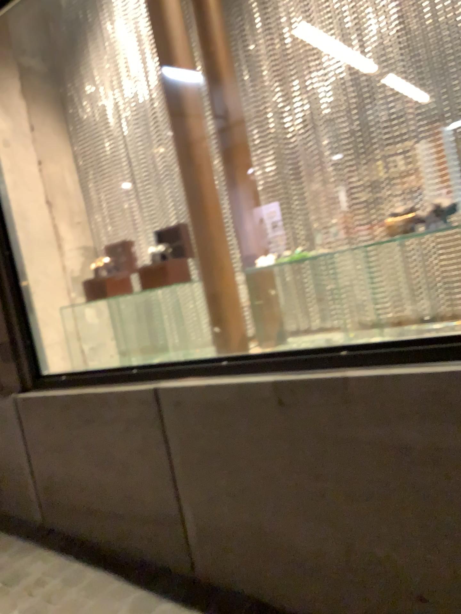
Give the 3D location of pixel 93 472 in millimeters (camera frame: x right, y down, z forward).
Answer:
(-523, 665, 1998)

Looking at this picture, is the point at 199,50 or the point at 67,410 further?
the point at 67,410

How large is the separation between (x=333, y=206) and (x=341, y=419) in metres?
0.89

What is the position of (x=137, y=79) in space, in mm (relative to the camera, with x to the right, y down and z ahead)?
(-420, -1005, 2352)

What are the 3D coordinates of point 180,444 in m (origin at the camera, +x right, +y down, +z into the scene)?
(-0.16, 0.48, 1.73)

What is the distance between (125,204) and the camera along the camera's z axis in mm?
2486

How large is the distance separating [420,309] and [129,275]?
1.23m

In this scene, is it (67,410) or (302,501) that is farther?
(67,410)

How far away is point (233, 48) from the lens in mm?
2031

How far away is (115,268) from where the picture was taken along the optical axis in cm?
233

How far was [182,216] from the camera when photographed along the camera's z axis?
7.62 feet

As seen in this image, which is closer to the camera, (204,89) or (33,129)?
(204,89)

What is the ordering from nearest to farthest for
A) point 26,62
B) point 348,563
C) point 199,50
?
point 348,563 < point 199,50 < point 26,62

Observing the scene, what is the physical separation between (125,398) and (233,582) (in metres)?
0.71

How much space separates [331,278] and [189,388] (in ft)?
2.36

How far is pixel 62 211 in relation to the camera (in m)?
2.51

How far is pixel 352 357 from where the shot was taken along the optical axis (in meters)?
1.41

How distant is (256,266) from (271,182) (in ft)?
1.36

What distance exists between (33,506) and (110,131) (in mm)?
1748

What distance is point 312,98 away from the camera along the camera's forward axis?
194 cm

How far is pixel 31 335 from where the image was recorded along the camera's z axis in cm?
222

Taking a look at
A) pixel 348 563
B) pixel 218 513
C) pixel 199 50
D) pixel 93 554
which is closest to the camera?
pixel 348 563

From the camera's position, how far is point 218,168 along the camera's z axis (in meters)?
1.76
